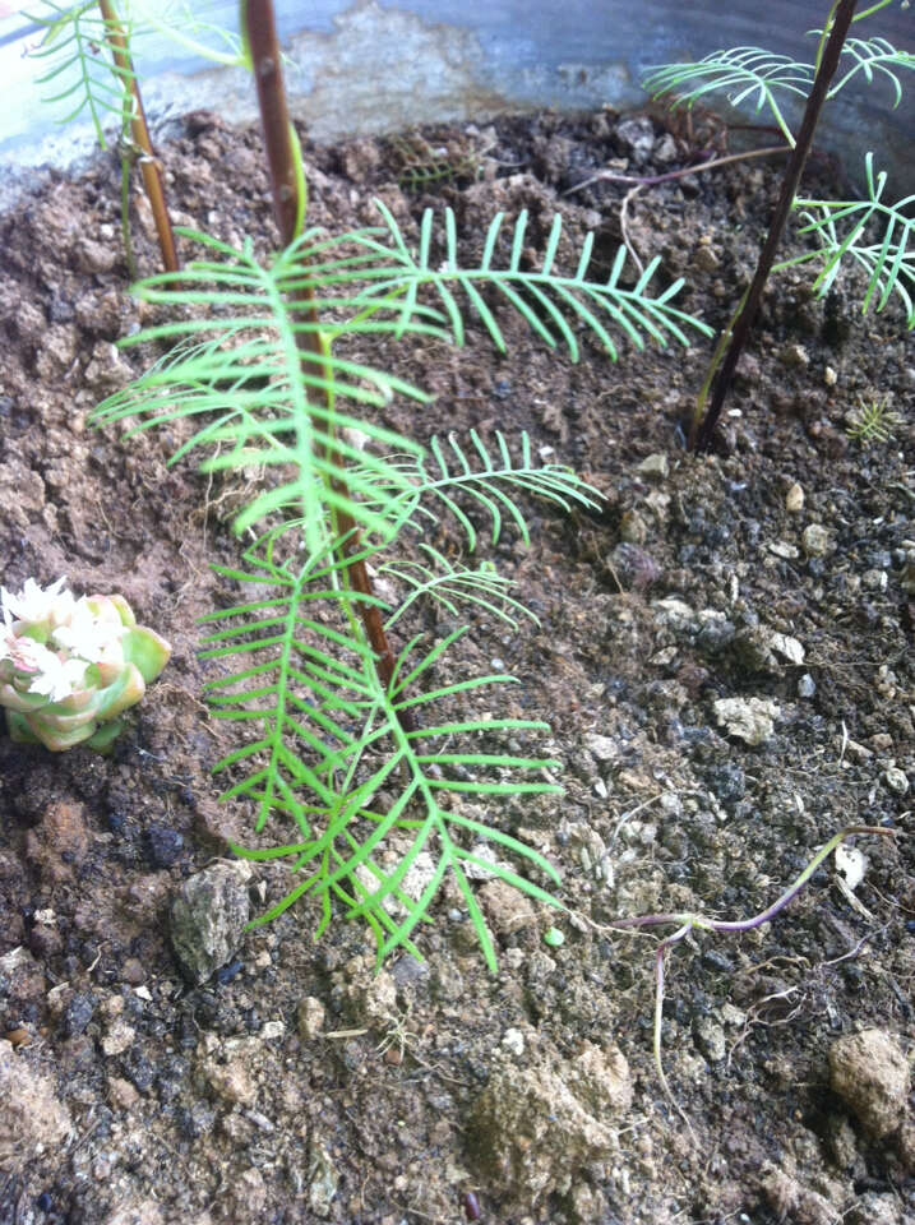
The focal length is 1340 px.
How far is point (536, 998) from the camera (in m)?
0.218
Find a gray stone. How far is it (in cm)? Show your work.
Location: (209, 919)
Edge pixels: (190, 979), (227, 864)
Span in the image = √((227 − 190)² + (979 − 864)²) = 121 px
True span ≈ 1.9 cm
Distance = focal length × true span ÷ span in the image = 1340 × 1.9 ÷ 121 = 21.0 cm
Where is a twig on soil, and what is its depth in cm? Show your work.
Location: (716, 925)
Edge pixels: (655, 987), (882, 826)
Span in the image = √((882 − 655)² + (987 − 826)²) = 278 px
True span ≈ 4.7 cm
Distance = focal length × true span ÷ span in the image = 1340 × 4.7 ÷ 278 = 22.7 cm
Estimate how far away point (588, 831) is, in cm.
23.6
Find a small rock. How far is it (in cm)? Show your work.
Location: (539, 1128)
Edge pixels: (479, 1172), (631, 1087)
Span in the image = √((631 − 479)² + (1172 − 1087)²) = 174 px
True span ≈ 2.6 cm
Distance = focal length × true span ÷ span in the image = 1340 × 2.6 ÷ 174 = 20.0 cm
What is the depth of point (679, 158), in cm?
33.7
